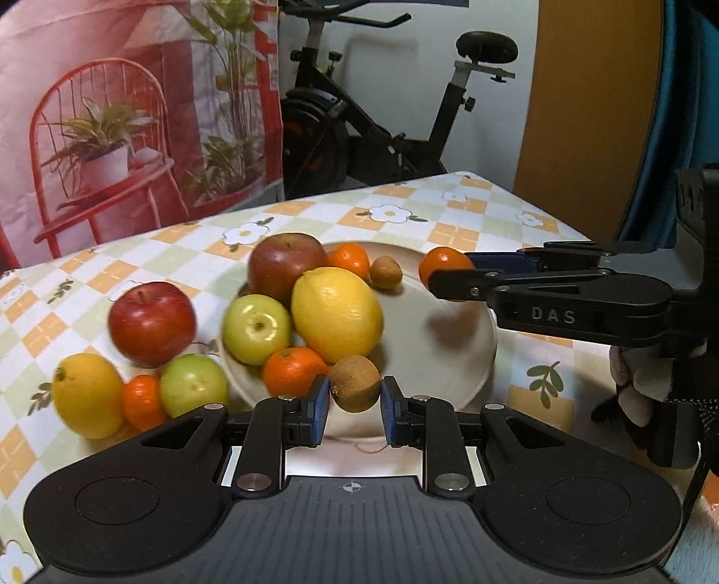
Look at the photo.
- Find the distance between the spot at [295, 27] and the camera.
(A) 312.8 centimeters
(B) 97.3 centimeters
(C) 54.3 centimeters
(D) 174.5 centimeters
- B
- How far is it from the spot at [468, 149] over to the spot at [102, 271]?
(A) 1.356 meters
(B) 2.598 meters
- A
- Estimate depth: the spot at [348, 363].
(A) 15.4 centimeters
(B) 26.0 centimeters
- A
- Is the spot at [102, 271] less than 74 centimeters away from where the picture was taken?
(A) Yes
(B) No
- A
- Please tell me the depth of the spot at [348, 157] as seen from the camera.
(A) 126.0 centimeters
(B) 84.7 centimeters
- A
